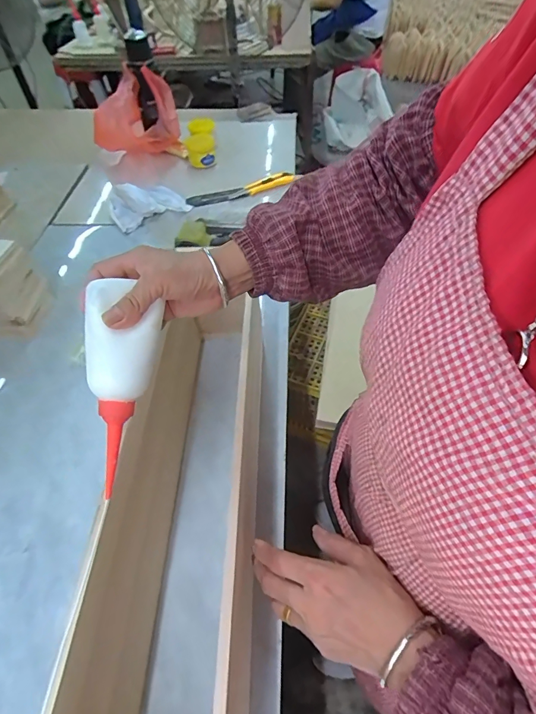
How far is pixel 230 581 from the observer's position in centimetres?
28.9

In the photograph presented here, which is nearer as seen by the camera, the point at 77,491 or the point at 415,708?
the point at 415,708

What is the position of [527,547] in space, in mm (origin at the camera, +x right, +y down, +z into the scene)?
(93, 68, 134)

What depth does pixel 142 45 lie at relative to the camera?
3.116 feet

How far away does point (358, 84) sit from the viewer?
7.166ft

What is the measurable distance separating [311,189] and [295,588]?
342 millimetres

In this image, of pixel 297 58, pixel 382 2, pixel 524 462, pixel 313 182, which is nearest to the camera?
pixel 524 462

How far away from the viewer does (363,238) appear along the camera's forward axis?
0.34 m

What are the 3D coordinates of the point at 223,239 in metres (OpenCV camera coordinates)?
(-0.095, -0.253, 0.805)

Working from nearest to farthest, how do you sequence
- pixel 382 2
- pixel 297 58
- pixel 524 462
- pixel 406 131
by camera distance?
pixel 524 462
pixel 406 131
pixel 297 58
pixel 382 2

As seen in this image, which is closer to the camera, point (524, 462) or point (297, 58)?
point (524, 462)

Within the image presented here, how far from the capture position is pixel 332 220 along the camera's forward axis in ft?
1.08

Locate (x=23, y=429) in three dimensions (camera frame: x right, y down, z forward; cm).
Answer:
(-37.2, 11.1, 57.1)

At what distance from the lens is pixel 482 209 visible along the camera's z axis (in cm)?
17.7

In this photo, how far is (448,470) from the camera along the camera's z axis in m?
0.16

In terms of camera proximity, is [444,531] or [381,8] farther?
[381,8]

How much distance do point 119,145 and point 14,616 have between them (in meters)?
1.09

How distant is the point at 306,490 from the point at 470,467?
3.611ft

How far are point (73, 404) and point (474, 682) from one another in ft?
1.93

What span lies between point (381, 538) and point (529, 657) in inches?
6.19

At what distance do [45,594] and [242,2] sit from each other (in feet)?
8.12

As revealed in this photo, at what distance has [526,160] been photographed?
16.6cm

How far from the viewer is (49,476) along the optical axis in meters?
0.53
